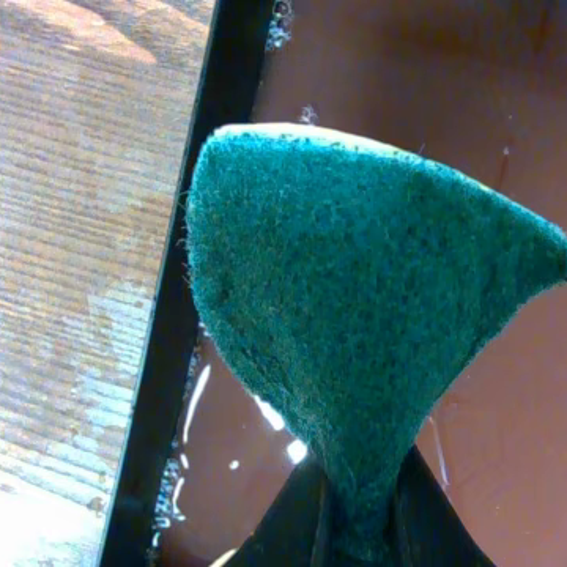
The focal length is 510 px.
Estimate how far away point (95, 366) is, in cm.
20.1
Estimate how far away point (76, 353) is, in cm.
20.0
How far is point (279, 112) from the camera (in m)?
0.17
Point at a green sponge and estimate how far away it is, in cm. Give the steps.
Position in the image: (369, 262)
Opposite edges: (190, 208), (443, 390)
Size in pixels = √((443 - 190)² + (390 - 208)²) = 312 px
Real size ≈ 4.9 cm
Distance from the camera = focal length · real size / size in pixels = 510 · 4.9 / 312 = 8.0 cm
